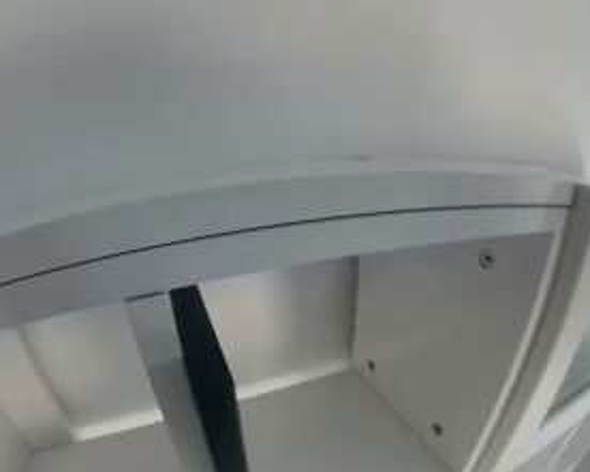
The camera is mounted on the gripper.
In three-dimensional space, how far apart are the point at (426, 218) and the point at (78, 265) (centimetres)? A rough figure will do.
Answer:
14 centimeters
Depth check: which is nearer the camera, the point at (78, 265) or the point at (146, 394)?
Answer:
the point at (78, 265)
More than 50 centimeters between the camera and the point at (443, 417)?
Answer:
no
Looking at this photo, is the point at (426, 218) farther from the camera than the point at (82, 280)?
Answer:
yes
What's the camera depth reading for the point at (187, 52) (centimetres)? A rough figure will do.
Answer:
29 centimeters
